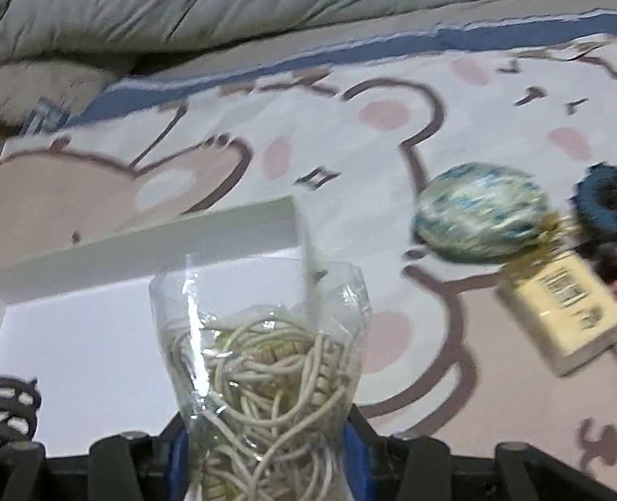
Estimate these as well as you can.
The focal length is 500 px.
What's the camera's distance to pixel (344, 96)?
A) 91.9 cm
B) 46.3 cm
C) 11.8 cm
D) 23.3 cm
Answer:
B
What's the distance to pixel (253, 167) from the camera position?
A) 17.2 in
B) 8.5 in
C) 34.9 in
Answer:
A
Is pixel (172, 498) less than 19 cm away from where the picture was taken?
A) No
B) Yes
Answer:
B
